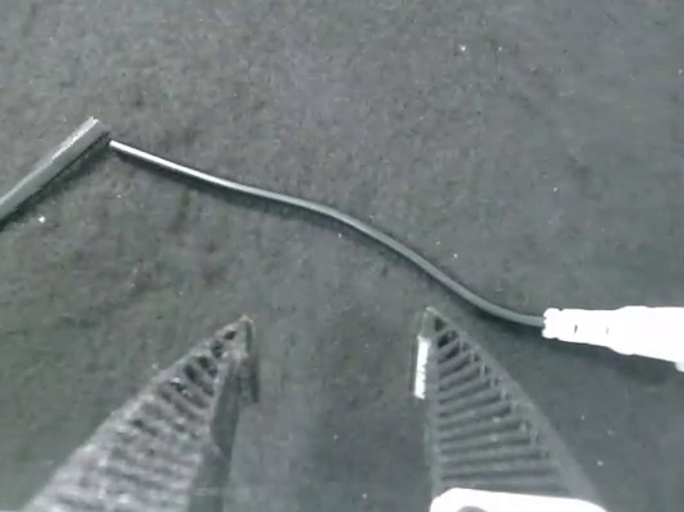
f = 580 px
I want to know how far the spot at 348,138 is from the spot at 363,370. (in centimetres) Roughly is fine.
7 centimetres.

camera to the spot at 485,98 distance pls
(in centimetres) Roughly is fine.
17 centimetres.

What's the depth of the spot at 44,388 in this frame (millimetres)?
149 millimetres.

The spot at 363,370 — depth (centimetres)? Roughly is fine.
15 centimetres.

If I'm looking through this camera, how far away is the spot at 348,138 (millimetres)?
167 millimetres.

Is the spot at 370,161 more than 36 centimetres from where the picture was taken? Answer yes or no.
No.

